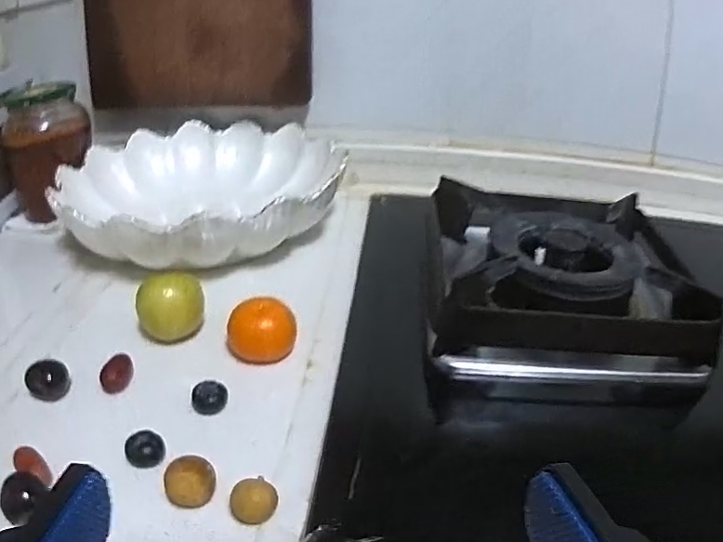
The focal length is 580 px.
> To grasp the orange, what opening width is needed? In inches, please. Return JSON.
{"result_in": 1.7}
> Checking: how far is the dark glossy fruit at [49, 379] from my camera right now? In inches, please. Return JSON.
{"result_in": 13.0}
